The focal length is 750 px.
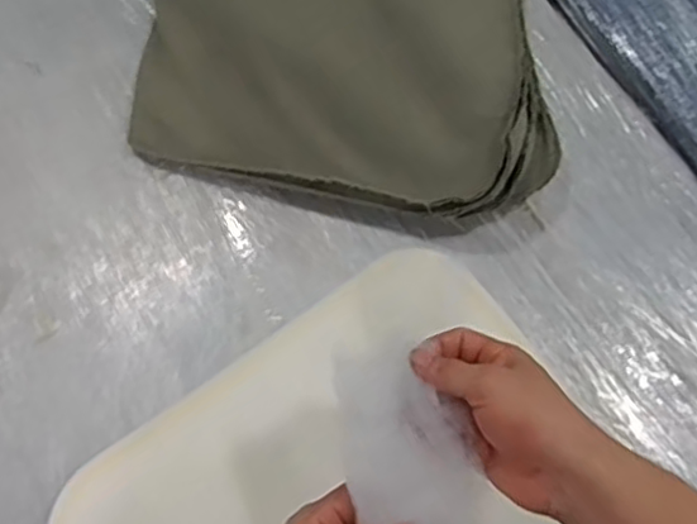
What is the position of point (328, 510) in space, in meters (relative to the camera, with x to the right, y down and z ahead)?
(-0.016, 0.162, 0.534)

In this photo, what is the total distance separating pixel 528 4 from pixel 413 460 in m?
0.623

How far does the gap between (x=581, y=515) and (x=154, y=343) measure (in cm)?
44.9

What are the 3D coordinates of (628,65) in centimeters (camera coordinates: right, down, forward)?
(32.7, -23.6, 88.7)

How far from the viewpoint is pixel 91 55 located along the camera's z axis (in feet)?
2.969

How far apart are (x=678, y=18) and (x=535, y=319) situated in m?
0.424

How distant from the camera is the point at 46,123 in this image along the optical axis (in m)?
0.879

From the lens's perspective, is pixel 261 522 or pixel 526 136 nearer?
pixel 261 522

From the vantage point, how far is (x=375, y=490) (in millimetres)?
525

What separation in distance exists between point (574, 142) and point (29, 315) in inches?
24.49

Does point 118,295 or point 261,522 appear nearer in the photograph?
point 261,522

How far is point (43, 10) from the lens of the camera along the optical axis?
92.4cm

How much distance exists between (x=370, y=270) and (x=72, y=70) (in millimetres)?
479

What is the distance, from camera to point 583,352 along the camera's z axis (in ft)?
2.529

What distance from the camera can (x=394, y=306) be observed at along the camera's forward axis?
721 millimetres

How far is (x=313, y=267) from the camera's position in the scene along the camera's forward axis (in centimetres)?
80.3

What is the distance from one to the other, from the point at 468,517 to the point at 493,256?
321 millimetres

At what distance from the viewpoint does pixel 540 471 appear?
49.8 centimetres

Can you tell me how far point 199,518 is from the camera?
0.685 m

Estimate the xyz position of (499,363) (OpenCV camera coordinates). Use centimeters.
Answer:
(9.9, 6.5, 53.4)
